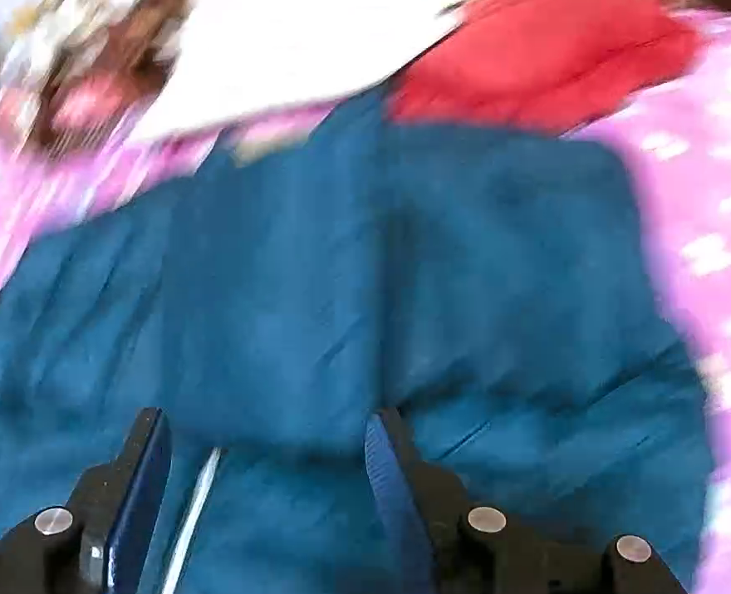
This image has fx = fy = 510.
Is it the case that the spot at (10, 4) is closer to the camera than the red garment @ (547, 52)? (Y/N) N
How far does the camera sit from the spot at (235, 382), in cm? The spot at (235, 382) sits about 31.8 cm away.
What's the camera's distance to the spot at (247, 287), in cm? I'd estimate 37.5 cm.
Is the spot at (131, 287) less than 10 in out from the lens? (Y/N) N
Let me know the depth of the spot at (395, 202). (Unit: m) 0.399 m, roughly.
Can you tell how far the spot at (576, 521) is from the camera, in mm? 206 mm from the camera.
